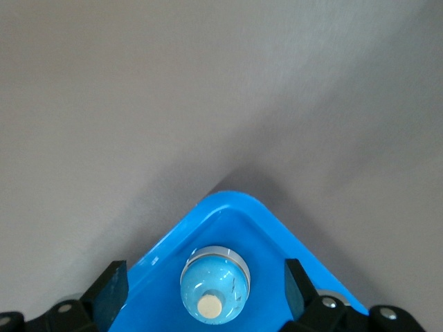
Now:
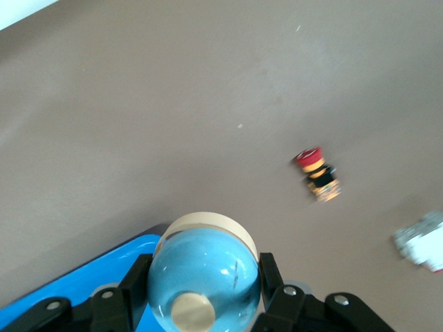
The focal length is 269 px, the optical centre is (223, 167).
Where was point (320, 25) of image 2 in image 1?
out of view
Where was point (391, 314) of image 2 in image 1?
out of view
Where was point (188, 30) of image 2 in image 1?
out of view
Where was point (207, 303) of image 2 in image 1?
moved
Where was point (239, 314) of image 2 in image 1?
moved
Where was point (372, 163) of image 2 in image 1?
out of view
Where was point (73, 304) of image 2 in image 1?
on the gripper
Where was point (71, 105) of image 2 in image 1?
[35, 19]
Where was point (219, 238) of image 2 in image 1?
moved
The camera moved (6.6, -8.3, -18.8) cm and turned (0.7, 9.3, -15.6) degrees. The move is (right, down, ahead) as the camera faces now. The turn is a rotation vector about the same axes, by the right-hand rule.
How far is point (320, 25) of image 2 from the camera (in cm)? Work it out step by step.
Same point in image 1: out of view, so can't triangulate
Depth ≈ 39.5 cm
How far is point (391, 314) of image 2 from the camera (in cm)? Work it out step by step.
Same point in image 1: out of view, so can't triangulate
Depth ≈ 45.6 cm
